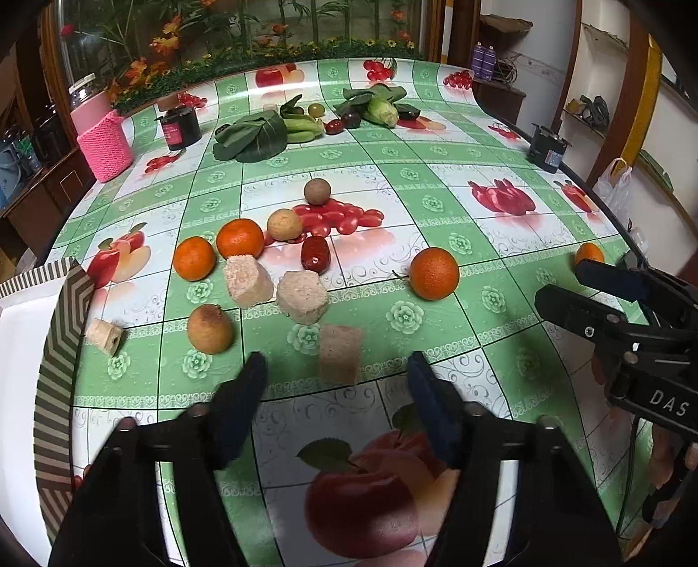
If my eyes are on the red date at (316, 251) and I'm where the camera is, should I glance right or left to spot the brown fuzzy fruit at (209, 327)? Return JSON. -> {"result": "left"}
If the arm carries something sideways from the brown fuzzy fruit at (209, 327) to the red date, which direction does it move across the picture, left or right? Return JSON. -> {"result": "right"}
